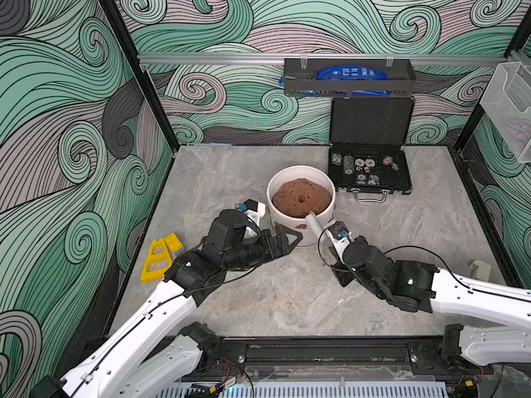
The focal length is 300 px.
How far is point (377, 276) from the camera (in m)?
0.552
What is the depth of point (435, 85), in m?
1.070
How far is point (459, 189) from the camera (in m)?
1.093
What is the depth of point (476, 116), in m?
1.139
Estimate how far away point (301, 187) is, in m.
0.970
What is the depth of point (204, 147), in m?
1.230
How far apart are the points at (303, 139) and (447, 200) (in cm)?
60.1
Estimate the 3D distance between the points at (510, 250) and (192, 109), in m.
1.221
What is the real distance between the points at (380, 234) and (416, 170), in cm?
32.9
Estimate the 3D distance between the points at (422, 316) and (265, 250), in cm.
49.4
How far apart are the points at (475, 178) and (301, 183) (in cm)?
71.2
